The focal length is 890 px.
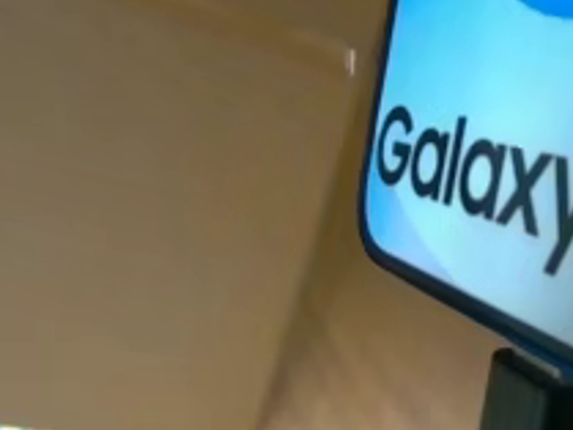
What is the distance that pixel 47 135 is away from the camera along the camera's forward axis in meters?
0.80

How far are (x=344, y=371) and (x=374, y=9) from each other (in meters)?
0.32

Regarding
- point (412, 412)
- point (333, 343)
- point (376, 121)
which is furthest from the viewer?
point (333, 343)

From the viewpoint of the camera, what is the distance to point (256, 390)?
2.936 ft

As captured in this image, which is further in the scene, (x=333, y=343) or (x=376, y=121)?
(x=333, y=343)

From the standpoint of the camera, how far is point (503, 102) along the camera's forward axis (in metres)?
0.08

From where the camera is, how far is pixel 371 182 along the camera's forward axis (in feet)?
0.34

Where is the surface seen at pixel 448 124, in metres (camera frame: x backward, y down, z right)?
(-0.089, -0.009, 0.016)

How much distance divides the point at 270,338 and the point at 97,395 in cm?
16.2

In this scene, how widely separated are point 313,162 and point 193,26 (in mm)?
154

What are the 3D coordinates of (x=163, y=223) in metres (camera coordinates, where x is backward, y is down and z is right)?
(-0.831, 0.009, -0.102)

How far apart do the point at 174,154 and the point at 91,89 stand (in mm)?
82

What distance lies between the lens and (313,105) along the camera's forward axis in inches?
32.39

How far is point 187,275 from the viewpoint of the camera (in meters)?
0.85

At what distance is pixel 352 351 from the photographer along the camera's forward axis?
70.9cm

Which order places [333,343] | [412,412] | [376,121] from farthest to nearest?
1. [333,343]
2. [412,412]
3. [376,121]

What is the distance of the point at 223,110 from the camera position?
31.92 inches

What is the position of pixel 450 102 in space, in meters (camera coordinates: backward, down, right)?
(-0.089, -0.011, 0.016)

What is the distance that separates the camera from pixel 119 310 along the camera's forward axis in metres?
0.85

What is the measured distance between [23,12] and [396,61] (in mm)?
706

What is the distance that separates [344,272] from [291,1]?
0.771ft

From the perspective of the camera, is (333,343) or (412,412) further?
(333,343)
